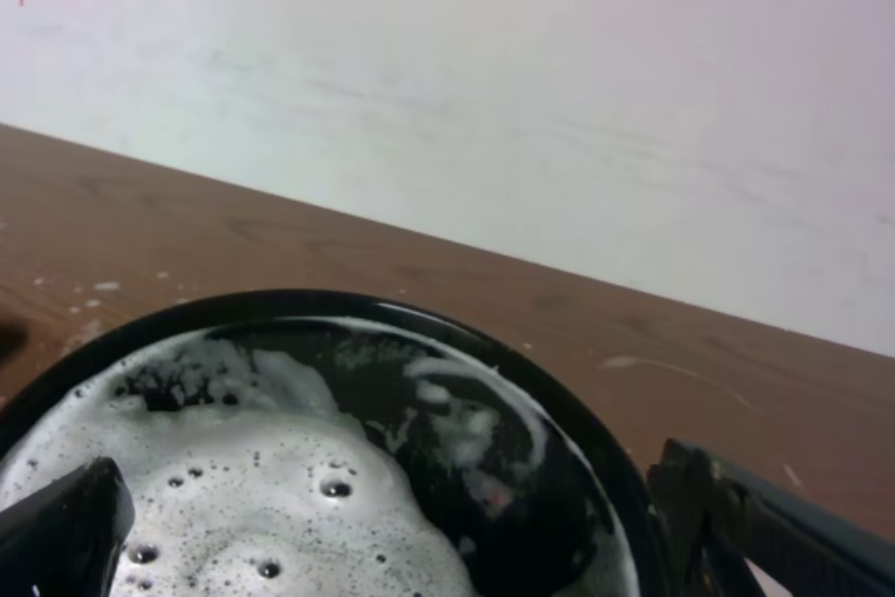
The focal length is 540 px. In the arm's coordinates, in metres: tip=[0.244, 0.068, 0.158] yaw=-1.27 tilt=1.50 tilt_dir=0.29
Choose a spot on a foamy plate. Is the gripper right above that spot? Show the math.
Foamy plate: pixel (524, 481)
Spot straight below the gripper: below the picture
Gap right in the picture: about 0.113 m
Gap up in the picture: about 0.164 m
Picture right, in the arm's axes = (cos(yaw), sin(yaw)) = (cos(-1.27), sin(-1.27)) = (0.296, -0.955)
Picture up, in the arm's axes = (-sin(yaw), cos(yaw)) = (0.955, 0.296)
Move = gap right * picture right + gap up * picture up = 0.113 * (0.296, -0.955) + 0.164 * (0.955, 0.296) = (0.190, -0.059) m
Goal = tip + move = (0.244, 0.068) + (0.190, -0.059) = (0.434, 0.009) m
Distance to move = sqrt(0.190^2 + (-0.059)^2) = 0.199 m
Lined up (within 0.02 m)? 0.199 >= 0.02, so no
